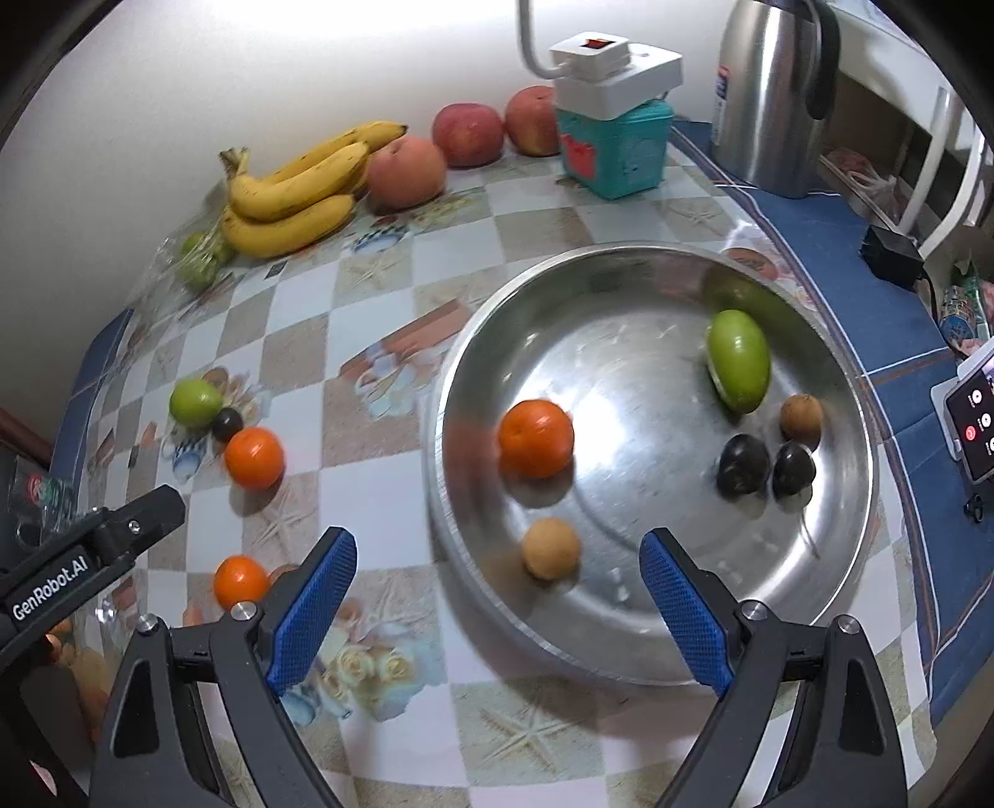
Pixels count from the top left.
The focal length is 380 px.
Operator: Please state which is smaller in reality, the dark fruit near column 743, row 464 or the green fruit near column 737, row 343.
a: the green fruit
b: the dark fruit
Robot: b
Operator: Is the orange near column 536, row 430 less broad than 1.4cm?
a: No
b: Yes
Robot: a
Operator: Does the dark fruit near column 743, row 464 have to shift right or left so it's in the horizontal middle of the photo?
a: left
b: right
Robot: a
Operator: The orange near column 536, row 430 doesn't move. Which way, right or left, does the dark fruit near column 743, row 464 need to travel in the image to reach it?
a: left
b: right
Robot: a
